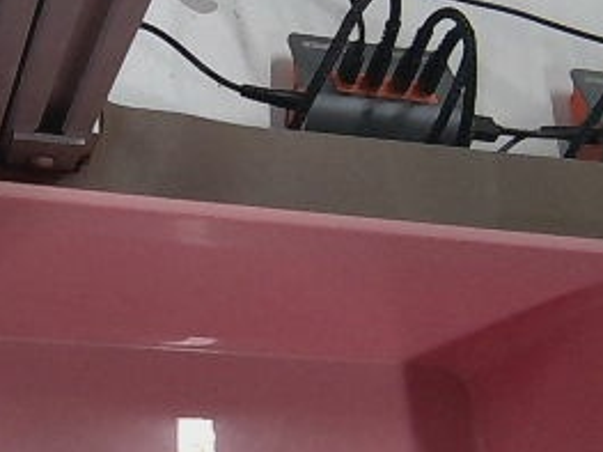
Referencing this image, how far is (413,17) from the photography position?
0.635 m

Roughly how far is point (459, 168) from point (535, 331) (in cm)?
10.4

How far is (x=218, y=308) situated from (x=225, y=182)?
78 mm

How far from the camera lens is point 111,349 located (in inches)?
14.33

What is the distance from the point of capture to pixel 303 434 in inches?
14.95

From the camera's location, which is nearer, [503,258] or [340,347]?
[503,258]

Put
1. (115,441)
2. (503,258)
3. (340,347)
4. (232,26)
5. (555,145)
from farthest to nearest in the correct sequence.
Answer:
(555,145) > (232,26) > (340,347) > (115,441) > (503,258)

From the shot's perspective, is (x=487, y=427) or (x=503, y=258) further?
(x=487, y=427)

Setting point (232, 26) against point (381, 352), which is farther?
point (232, 26)

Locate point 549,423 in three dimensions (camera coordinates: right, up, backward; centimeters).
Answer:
(8.2, -6.6, -37.2)

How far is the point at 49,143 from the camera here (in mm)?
363

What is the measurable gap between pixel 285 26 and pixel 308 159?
0.608 ft

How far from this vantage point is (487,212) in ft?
1.496

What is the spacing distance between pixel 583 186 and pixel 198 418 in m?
0.212

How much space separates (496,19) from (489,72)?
0.134ft

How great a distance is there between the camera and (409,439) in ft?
1.298

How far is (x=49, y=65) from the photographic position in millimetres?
323

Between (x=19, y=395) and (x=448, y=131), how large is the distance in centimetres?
27.8

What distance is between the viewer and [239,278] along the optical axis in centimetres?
32.6

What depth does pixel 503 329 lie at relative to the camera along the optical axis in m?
0.381

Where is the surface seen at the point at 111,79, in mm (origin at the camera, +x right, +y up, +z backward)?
(-60, 47, -335)

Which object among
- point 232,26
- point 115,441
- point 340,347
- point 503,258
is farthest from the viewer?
point 232,26

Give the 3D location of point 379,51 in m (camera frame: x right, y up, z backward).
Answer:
(0.039, 0.089, -0.550)
